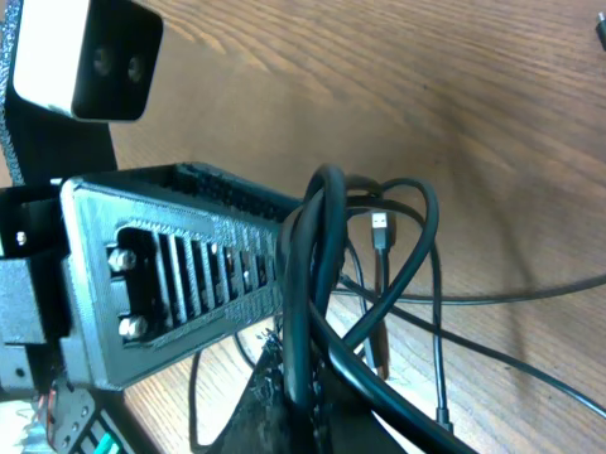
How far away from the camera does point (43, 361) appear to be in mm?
120

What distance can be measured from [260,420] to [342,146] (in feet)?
1.11

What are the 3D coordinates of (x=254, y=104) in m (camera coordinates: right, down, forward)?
(-0.053, -0.133, 0.441)

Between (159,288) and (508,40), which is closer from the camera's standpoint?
(159,288)

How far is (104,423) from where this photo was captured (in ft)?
1.30

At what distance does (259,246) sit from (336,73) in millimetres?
329

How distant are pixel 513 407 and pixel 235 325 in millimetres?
242

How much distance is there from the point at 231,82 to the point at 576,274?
378 millimetres

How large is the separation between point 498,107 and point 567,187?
82 mm

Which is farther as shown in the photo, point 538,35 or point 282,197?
point 538,35

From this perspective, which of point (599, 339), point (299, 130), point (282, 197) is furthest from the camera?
point (299, 130)

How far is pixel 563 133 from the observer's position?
1.010ft

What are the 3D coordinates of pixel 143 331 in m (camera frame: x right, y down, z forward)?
(-0.048, 0.031, 0.121)

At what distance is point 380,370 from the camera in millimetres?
321

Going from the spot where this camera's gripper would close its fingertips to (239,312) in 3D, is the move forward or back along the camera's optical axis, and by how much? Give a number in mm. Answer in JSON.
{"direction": "forward", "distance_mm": 32}

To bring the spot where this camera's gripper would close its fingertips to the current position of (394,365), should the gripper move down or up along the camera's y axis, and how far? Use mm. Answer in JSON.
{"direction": "down", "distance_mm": 72}

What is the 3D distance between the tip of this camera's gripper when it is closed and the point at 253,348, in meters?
0.29

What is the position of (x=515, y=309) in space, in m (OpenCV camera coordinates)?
(0.150, 0.058, 0.294)

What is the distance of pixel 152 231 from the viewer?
121 mm

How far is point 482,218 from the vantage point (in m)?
0.32

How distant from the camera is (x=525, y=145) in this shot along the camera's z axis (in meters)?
0.32

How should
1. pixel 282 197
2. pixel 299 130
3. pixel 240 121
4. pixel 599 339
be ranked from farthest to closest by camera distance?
pixel 240 121 > pixel 299 130 > pixel 599 339 > pixel 282 197

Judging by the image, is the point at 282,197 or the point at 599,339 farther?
the point at 599,339

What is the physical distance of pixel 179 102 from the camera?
49.2 centimetres

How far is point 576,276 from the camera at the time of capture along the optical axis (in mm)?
283

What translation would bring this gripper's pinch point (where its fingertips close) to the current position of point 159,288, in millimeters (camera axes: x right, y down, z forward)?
(-41, -15, 31)

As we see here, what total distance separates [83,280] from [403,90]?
1.081 feet
